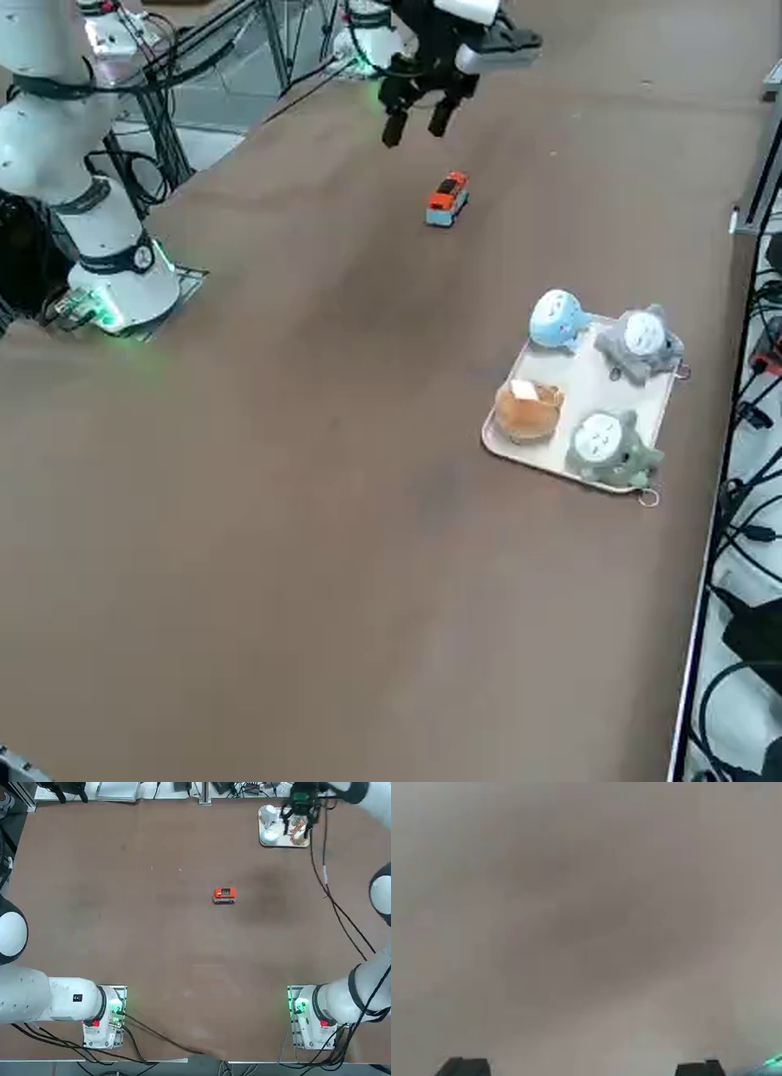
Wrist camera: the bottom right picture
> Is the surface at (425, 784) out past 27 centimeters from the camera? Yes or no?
yes
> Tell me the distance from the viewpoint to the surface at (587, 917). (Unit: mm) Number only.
479
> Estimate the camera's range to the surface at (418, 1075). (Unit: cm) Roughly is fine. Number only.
52
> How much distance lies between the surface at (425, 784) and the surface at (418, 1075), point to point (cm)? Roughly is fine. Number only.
34
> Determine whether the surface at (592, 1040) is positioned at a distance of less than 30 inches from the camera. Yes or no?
yes
